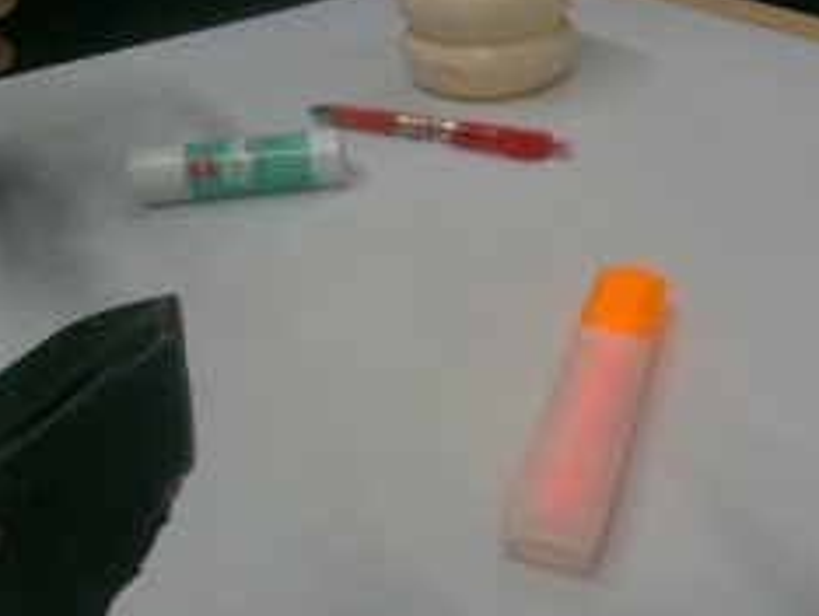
open gripper how much for the orange highlighter (m)? Digits only.

0.025

Estimate the distance from the camera to the orange highlighter. (Unit: m) Digits only.

0.195

